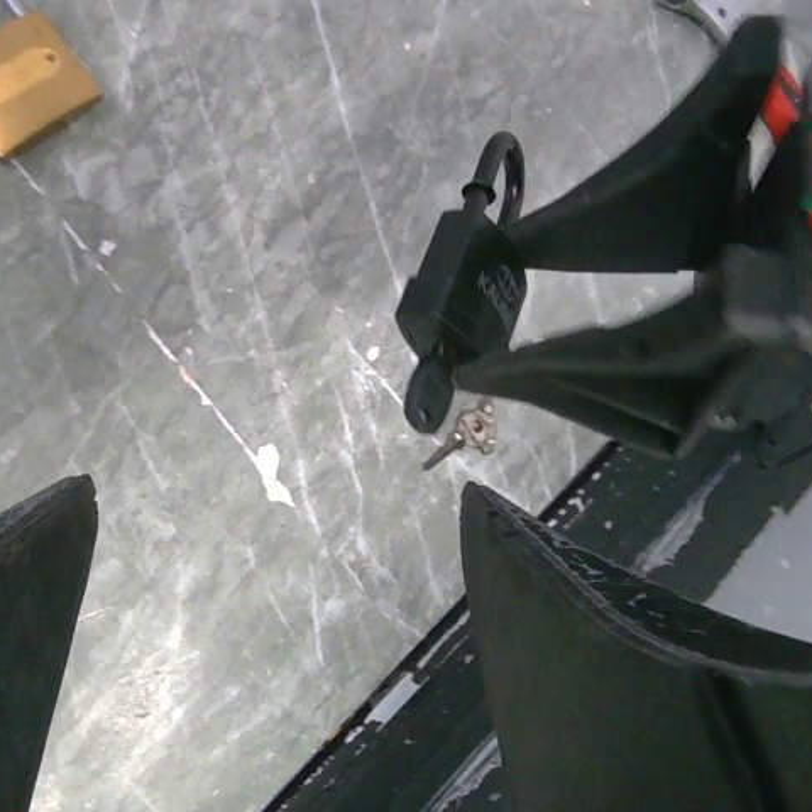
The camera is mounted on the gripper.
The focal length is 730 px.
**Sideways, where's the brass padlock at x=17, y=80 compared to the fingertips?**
12.1 cm left

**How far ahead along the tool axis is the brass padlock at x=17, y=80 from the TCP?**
22.7 cm

